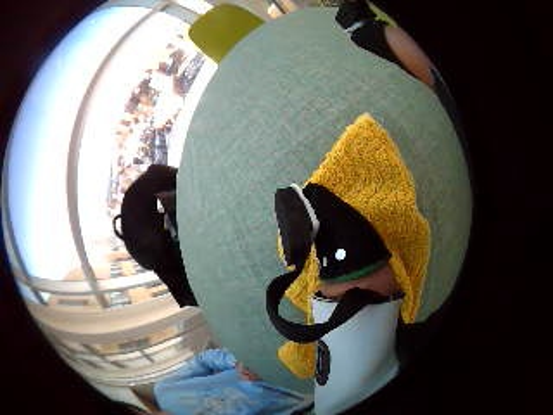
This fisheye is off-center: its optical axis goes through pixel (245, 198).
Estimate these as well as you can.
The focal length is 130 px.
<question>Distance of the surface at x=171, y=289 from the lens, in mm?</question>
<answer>Close to 421 millimeters.</answer>
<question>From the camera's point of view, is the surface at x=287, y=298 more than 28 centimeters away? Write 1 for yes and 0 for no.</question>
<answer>0</answer>
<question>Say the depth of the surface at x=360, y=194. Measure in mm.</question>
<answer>Around 74 millimeters.</answer>
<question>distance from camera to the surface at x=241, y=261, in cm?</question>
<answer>Roughly 16.4 centimeters from the viewpoint.</answer>
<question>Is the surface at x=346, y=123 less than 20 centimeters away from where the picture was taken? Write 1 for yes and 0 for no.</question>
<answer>1</answer>
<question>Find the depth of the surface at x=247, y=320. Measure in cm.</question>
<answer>16.1 centimeters, roughly.</answer>
